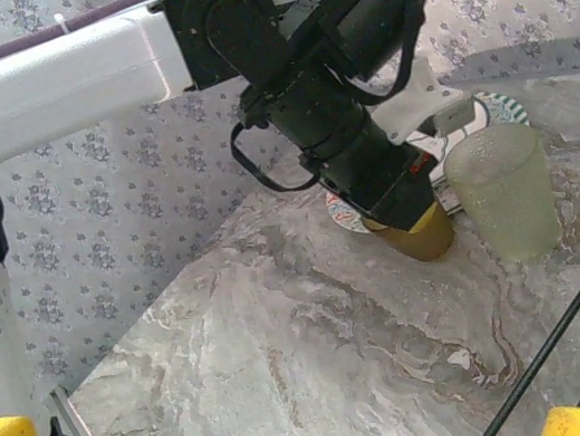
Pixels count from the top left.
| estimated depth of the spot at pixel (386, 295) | 54.3 cm |
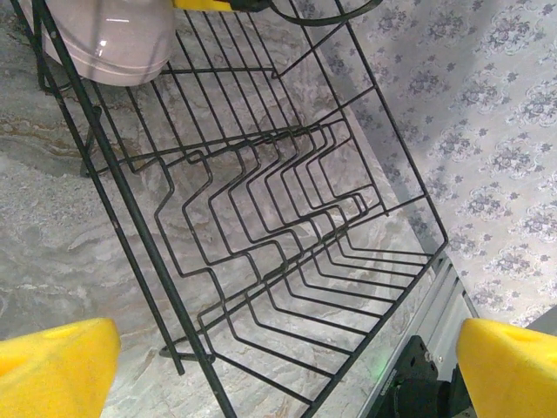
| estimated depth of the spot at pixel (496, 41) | 49.0 cm |
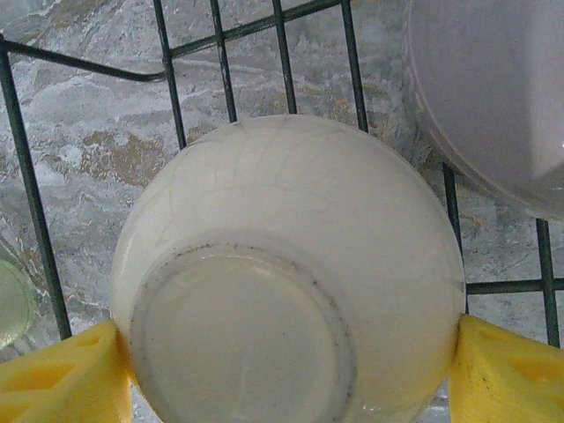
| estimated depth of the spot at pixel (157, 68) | 17.5 cm |
